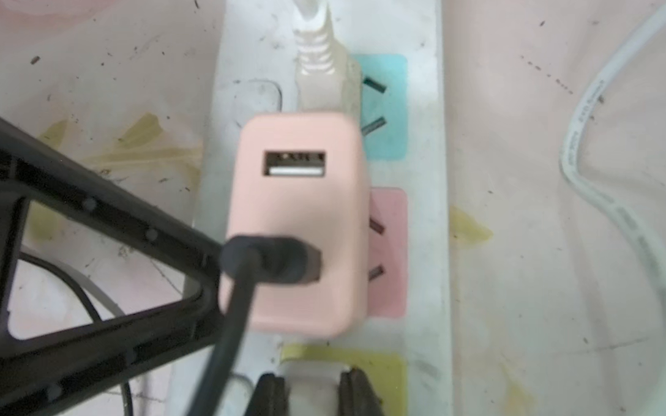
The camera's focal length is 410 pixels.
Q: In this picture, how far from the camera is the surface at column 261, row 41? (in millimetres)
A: 143mm.
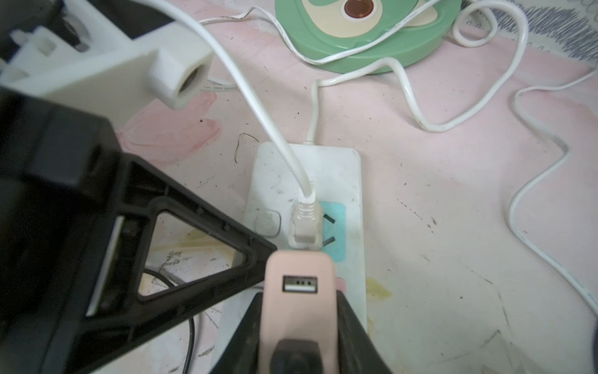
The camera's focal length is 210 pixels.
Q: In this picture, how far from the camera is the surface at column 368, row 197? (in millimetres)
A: 170mm.
